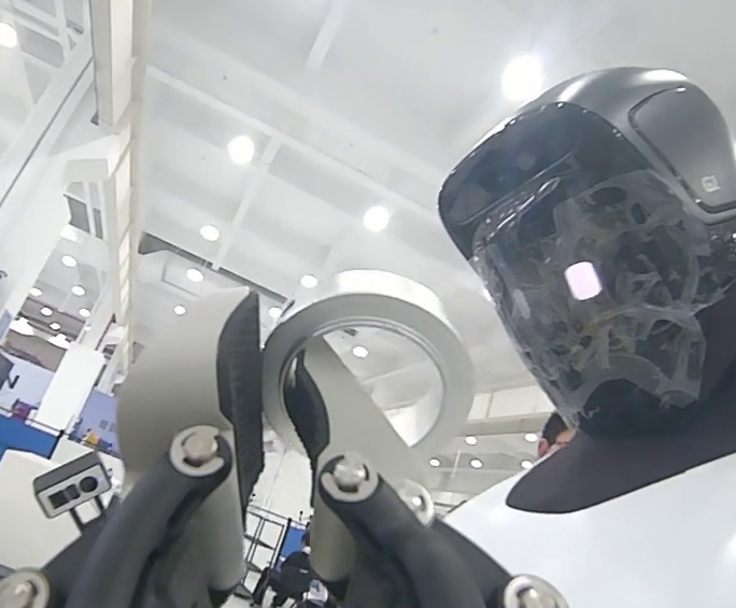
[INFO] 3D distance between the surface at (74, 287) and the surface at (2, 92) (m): 2.8
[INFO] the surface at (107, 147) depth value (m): 5.2
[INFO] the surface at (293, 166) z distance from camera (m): 5.4
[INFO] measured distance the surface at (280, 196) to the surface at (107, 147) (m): 1.9
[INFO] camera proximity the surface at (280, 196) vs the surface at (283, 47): surface at (283, 47)
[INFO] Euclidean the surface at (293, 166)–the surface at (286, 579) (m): 4.5
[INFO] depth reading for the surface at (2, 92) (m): 5.3
